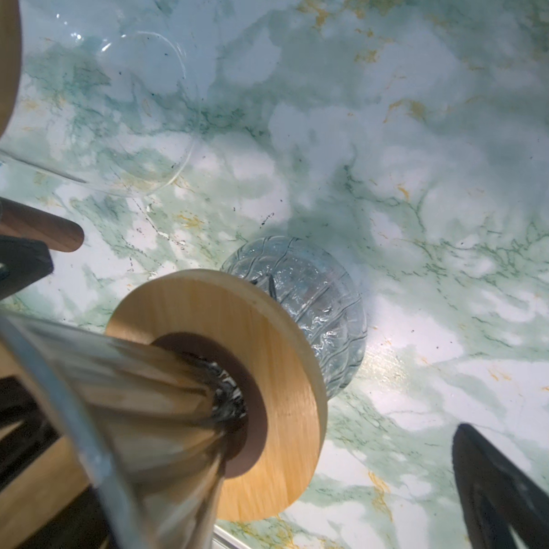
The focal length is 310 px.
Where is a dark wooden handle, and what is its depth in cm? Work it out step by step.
Pixel: (26, 222)
Edges: (0, 216), (83, 239)
Size in pixels = sqrt((83 - 0)^2 + (239 - 216)^2) = 86 px
True size: about 5.3 cm
Depth = focal length * true size / size in pixels = 310 * 5.3 / 86 = 19.1 cm
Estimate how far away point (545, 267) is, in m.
0.170
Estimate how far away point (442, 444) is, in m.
0.210
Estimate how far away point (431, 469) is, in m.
0.216
